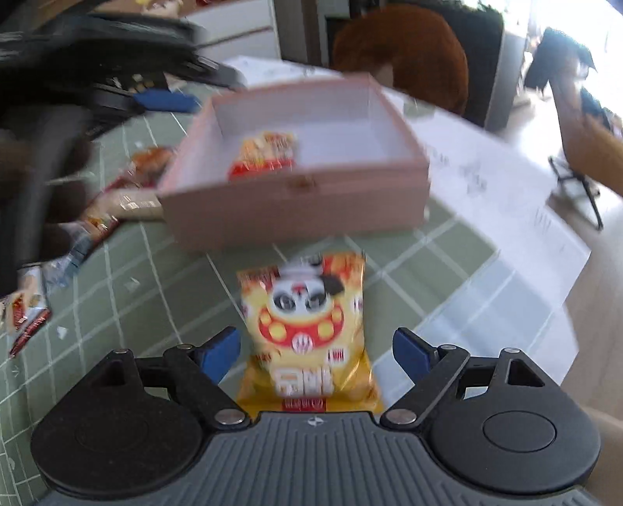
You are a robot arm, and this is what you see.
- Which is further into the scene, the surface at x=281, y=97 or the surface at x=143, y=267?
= surface at x=281, y=97
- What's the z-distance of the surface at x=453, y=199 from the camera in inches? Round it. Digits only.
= 10
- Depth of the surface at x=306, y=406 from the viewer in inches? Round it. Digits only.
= 5
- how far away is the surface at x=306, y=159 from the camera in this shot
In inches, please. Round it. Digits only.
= 12
